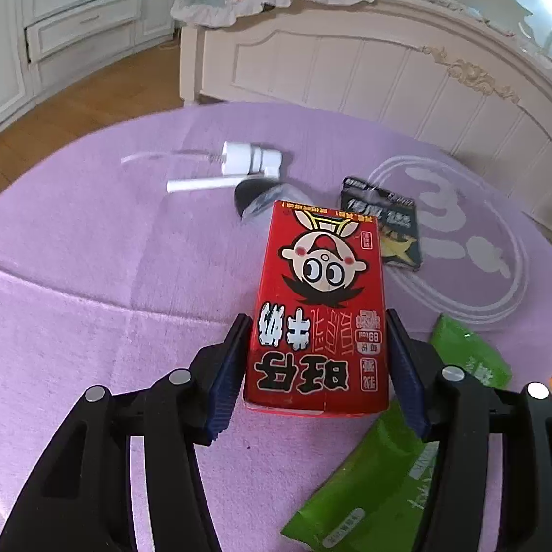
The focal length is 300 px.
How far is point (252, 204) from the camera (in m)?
0.176
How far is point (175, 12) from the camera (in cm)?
70.3
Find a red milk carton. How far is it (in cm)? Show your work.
Location: (321, 304)
Edges: (257, 304), (384, 319)
Size in the image = √((384 − 257)² + (319 − 304)²) = 128 px
True size ≈ 4.9 cm
Distance from the camera = focal length × true size / size in the image = 300 × 4.9 / 128 = 11.5 cm
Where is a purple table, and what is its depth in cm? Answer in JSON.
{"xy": [80, 285], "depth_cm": 12.2}
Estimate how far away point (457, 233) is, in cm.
21.4
